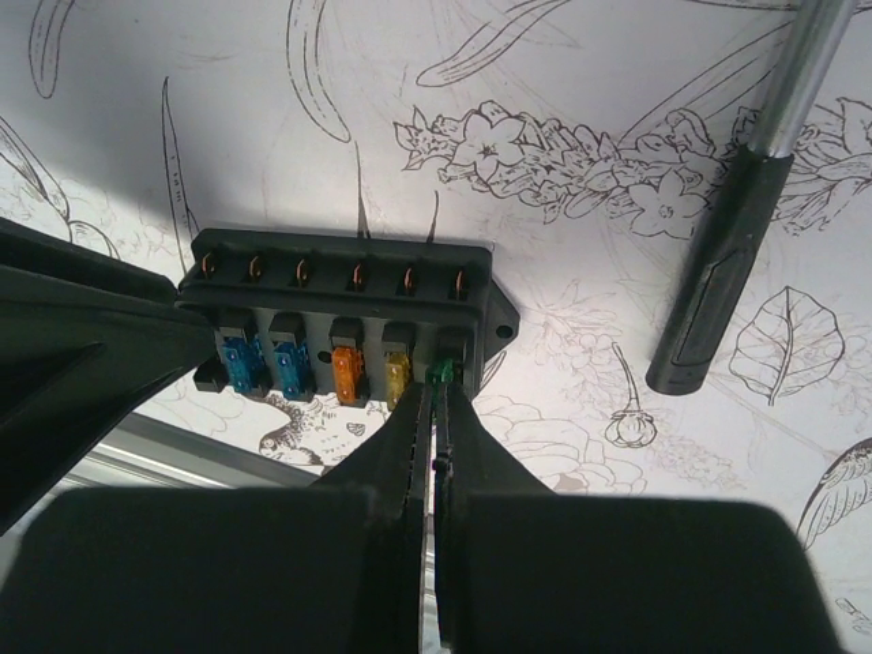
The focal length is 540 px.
> Would the gripper have to move left or right to meet the metal shaft at pixel (822, 21)?
right
> how far forward must the claw go to be level with the metal shaft at pixel (822, 21)
35 mm
